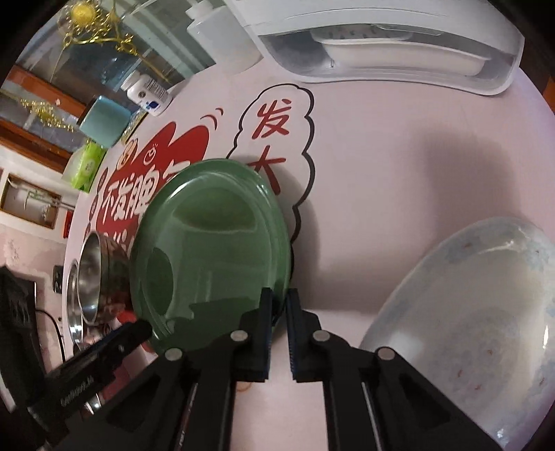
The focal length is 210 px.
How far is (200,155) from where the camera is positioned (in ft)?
0.68

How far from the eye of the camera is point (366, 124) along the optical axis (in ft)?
0.46

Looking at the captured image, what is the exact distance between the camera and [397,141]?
12.7 cm

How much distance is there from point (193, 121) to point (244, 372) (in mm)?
282

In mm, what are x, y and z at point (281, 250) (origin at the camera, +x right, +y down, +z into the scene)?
(2, 7, 128)

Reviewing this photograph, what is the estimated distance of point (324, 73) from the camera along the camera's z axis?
0.501 ft

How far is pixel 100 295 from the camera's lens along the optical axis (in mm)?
146

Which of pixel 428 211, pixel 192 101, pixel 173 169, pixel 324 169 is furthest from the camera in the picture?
pixel 192 101

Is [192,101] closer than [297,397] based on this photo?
No

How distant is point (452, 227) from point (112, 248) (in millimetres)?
294

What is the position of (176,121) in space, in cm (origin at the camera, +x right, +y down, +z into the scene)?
(-15.2, -17.5, 25.5)

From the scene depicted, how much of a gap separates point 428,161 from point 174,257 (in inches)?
8.74

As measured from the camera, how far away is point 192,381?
0.06 meters

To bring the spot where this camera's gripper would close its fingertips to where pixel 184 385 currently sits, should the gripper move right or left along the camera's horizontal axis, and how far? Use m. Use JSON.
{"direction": "left", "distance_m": 0.035}

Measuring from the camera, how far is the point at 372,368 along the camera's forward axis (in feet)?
0.20

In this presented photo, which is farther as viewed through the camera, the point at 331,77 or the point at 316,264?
the point at 331,77

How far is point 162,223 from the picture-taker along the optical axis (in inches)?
7.55

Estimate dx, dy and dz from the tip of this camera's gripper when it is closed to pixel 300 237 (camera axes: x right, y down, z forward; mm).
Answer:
(13, -37, 12)

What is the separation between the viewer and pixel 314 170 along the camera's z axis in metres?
0.15

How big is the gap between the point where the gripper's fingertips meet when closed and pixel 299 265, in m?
0.03

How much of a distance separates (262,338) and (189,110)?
0.31 meters

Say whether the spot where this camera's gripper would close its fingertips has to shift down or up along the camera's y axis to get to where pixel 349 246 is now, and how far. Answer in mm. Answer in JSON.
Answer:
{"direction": "up", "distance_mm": 32}

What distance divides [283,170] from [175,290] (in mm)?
138

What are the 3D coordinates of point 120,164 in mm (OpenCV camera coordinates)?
(-317, -148, 318)

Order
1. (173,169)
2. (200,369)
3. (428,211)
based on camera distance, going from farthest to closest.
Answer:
1. (173,169)
2. (428,211)
3. (200,369)

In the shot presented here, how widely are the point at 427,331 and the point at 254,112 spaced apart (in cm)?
23.8
